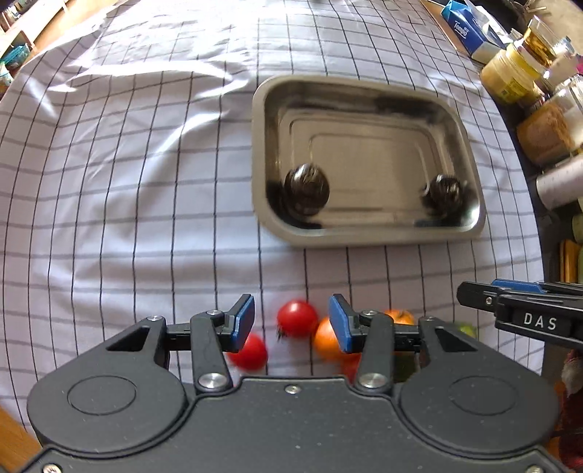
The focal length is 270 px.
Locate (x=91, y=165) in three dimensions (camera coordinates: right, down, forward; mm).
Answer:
(-234, -84, 242)

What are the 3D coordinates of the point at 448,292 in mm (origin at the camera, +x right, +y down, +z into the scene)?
(170, 61, 263)

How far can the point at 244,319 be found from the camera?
115mm

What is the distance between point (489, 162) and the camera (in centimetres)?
31.1

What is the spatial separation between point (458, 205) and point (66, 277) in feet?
1.43

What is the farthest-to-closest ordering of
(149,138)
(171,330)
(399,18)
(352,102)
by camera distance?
1. (399,18)
2. (352,102)
3. (149,138)
4. (171,330)

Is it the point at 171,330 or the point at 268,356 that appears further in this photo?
the point at 268,356

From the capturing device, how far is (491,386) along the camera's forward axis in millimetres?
48

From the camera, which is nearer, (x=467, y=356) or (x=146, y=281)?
(x=467, y=356)

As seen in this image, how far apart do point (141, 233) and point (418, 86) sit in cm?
38.4

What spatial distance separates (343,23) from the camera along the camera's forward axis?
1.042 feet

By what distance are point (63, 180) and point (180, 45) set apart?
243 millimetres

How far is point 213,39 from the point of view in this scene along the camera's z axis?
29.4 centimetres

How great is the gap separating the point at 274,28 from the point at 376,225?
1.001ft

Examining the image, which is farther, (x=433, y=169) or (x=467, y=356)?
(x=433, y=169)

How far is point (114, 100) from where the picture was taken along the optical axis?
261mm

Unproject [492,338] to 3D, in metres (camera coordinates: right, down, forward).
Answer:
(0.251, 0.128, 0.259)

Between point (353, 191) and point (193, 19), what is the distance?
374mm

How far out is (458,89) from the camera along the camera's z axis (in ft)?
1.08

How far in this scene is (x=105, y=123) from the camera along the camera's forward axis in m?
0.25

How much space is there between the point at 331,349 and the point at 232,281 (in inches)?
4.13

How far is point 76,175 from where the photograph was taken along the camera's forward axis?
23.7 centimetres

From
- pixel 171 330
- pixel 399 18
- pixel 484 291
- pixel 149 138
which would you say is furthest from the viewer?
pixel 399 18
